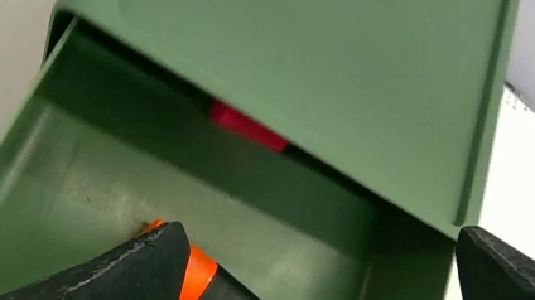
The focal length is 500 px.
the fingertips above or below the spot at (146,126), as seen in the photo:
below
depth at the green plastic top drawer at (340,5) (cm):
20.2
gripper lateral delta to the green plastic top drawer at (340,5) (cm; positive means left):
-0.6
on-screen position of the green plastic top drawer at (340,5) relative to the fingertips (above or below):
above
